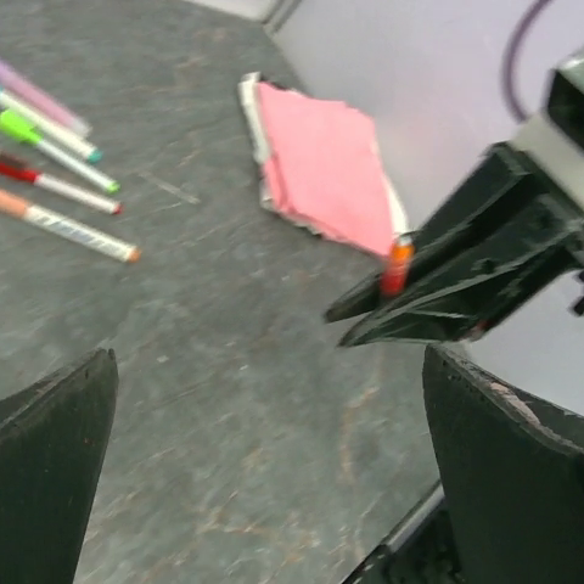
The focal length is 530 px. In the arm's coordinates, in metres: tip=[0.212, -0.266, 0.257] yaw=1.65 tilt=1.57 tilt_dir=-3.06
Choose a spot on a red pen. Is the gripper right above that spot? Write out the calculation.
Red pen: at (0, 163)
Going straight down, the gripper lands at: (15, 543)
Gap right in the picture: about -0.094 m
Gap up in the picture: about 0.256 m
Picture right, in the arm's axes = (cos(yaw), sin(yaw)) = (cos(1.65), sin(1.65)) = (-0.079, 0.997)
Picture up, in the arm's axes = (-sin(yaw), cos(yaw)) = (-0.997, -0.079)
Move = gap right * picture right + gap up * picture up = -0.094 * (-0.079, 0.997) + 0.256 * (-0.997, -0.079) = (-0.248, -0.114) m
New position = tip + move = (0.212, -0.266) + (-0.248, -0.114) = (-0.036, -0.380) m
Length of the move = sqrt((-0.248)^2 + (-0.114)^2) = 0.273 m
Lined up (within 0.02 m)? 0.273 >= 0.02, so no
